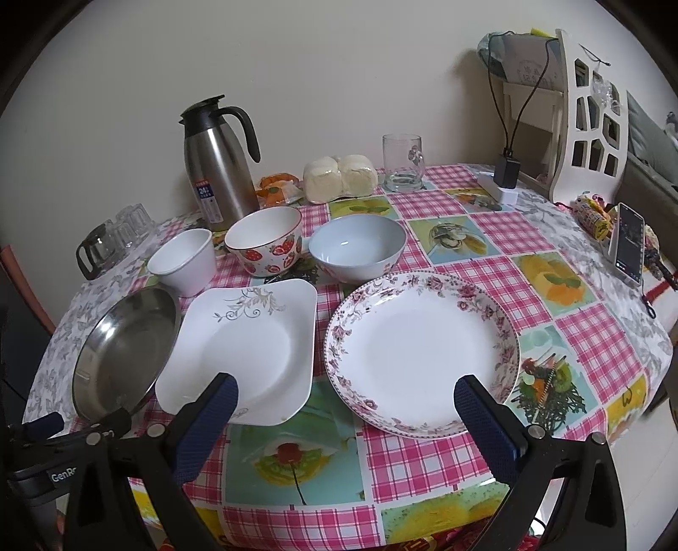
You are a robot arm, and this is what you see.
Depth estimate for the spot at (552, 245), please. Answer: 13 in
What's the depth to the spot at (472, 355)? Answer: 9 in
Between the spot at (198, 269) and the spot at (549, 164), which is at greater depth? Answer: the spot at (549, 164)
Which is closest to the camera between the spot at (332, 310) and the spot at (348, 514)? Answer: the spot at (348, 514)
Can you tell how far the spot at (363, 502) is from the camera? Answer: 6 in
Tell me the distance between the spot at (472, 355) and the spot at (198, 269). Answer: 14 in
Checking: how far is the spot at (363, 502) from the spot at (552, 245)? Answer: 18 in
